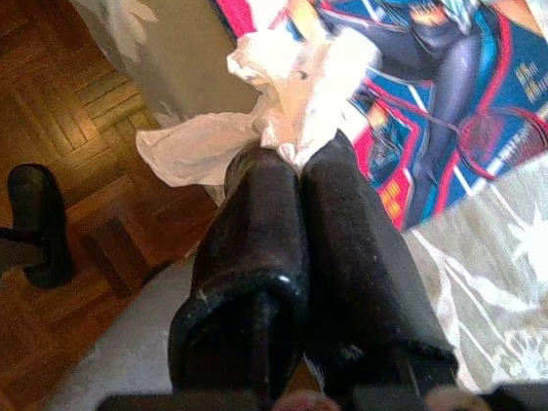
How far into the scene is the magazine at pixel (439, 74), counting from the camera? 201 mm
From this vantage point, how far off is pixel (478, 144)? 207 mm
How far off is pixel (412, 19) from whoever took this picture? 197 mm
